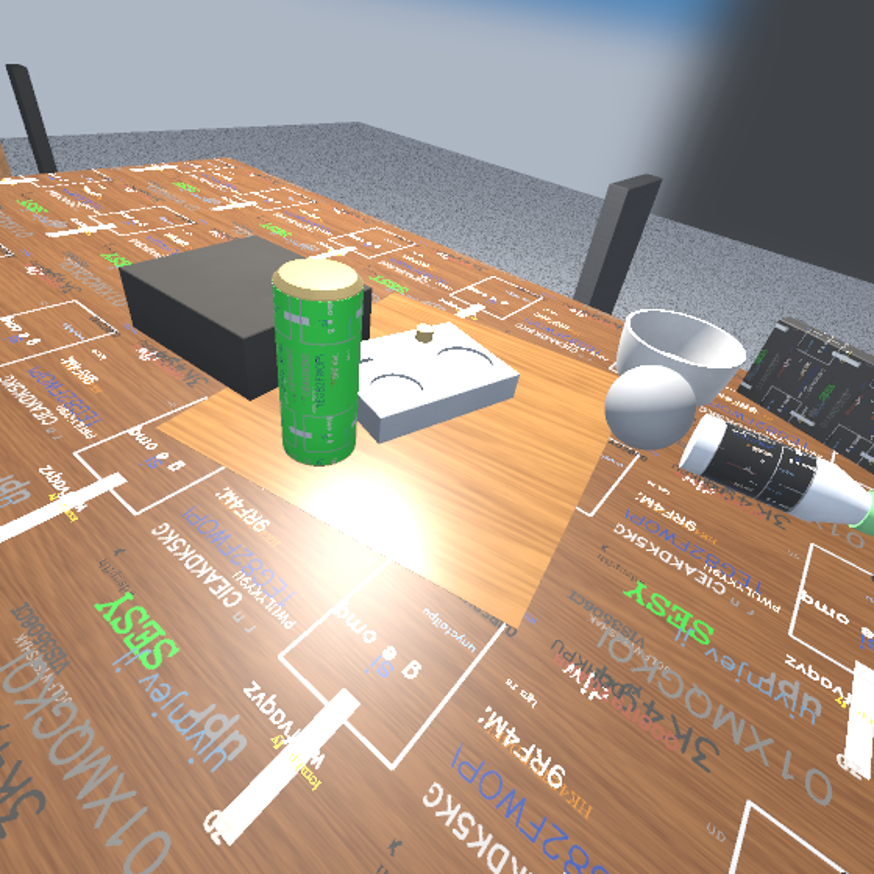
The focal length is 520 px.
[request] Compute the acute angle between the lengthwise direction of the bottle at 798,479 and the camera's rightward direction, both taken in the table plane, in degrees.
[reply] 30 deg
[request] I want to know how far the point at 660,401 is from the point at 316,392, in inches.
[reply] 10.0 inches
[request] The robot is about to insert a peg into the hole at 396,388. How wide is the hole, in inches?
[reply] 1.7 inches
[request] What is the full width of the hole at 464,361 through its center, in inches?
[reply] 2.0 inches
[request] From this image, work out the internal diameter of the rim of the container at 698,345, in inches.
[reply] 4.3 inches
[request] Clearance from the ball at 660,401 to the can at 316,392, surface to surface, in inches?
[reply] 8.0 inches
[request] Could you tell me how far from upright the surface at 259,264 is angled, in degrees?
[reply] 90 deg
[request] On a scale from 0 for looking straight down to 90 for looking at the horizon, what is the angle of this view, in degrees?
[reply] 51 deg
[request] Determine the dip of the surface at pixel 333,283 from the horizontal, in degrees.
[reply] 2 deg
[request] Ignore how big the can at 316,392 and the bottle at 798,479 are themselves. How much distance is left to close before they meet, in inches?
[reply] 10.0 inches
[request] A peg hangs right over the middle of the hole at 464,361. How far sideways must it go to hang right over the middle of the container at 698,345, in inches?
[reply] 8.9 inches
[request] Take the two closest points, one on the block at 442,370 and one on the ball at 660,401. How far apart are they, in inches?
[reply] 3.0 inches
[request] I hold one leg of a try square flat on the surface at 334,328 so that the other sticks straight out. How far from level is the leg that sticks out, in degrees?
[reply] 0 deg
